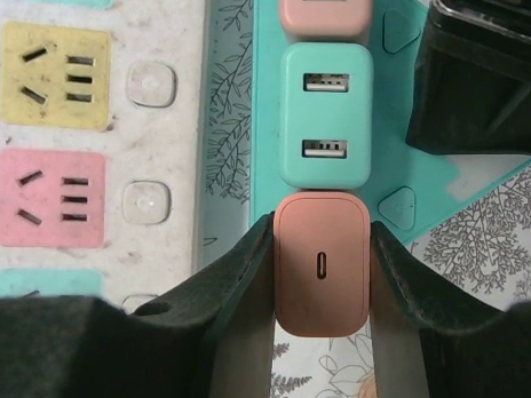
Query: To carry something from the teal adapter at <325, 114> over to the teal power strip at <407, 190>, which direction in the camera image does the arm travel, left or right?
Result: Right.
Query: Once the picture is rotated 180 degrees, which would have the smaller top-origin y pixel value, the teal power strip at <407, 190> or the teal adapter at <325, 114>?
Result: The teal power strip.
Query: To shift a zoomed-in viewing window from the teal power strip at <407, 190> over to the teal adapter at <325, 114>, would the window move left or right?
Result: Left.
